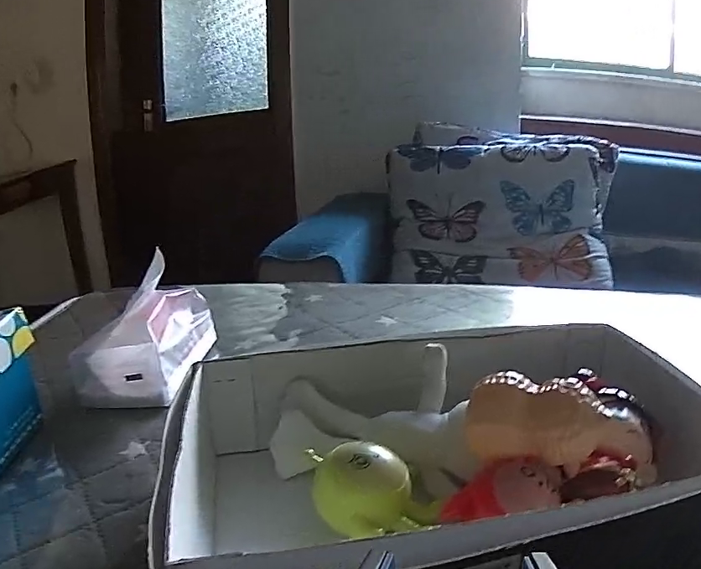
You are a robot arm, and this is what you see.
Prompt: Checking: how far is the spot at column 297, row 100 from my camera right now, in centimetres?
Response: Approx. 214.4 centimetres

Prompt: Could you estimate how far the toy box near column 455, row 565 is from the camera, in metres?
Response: Approx. 0.200 metres

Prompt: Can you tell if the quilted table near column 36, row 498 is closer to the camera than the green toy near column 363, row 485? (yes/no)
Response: No

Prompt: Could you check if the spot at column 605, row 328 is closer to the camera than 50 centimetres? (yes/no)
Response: Yes

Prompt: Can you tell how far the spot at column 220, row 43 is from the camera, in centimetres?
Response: Approx. 248.3 centimetres

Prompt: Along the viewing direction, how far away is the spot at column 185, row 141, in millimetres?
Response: Approx. 2471 millimetres

